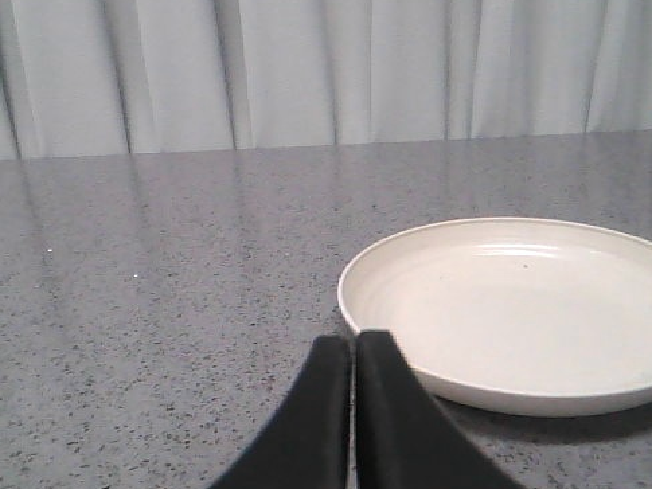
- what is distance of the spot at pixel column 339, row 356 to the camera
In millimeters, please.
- Around 105 millimeters
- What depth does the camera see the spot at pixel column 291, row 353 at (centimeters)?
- Around 36.2 centimeters
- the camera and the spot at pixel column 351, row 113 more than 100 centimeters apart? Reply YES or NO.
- NO
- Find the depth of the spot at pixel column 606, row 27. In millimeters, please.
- Around 708 millimeters
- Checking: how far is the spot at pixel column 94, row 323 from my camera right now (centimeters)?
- Around 41.3 centimeters
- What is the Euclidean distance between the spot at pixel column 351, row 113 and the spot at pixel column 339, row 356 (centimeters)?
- Around 69.1 centimeters
